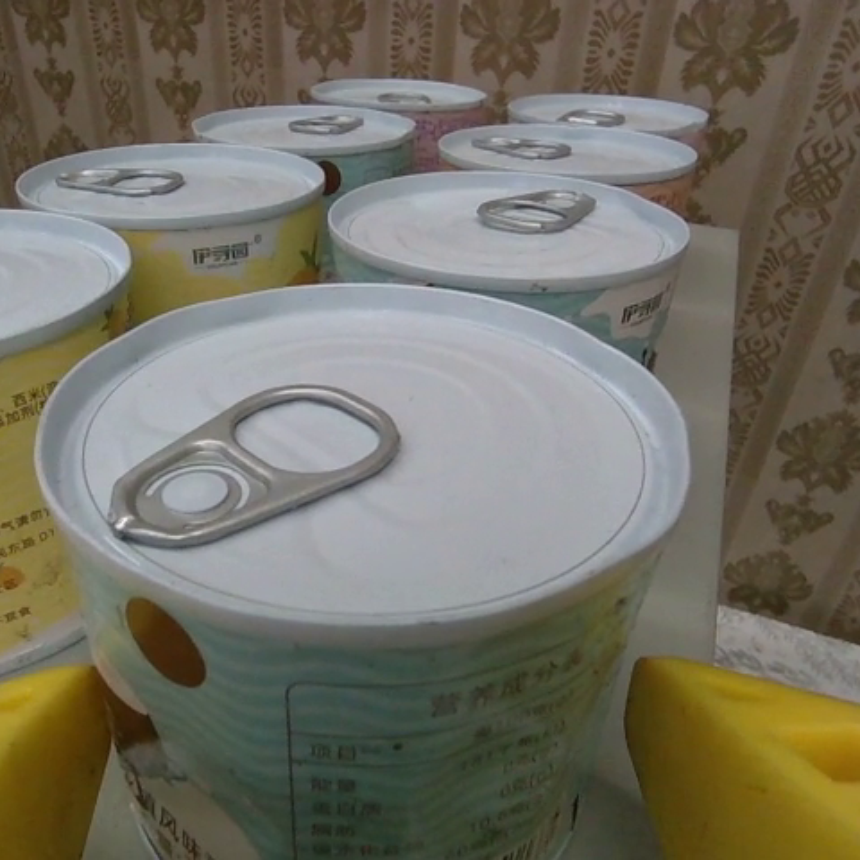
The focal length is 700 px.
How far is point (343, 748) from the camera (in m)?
0.062
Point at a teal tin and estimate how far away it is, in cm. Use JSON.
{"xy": [364, 515], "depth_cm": 6.7}
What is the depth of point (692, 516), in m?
0.161
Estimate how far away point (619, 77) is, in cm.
46.4
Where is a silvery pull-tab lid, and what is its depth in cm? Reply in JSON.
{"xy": [201, 491], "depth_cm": 6.9}
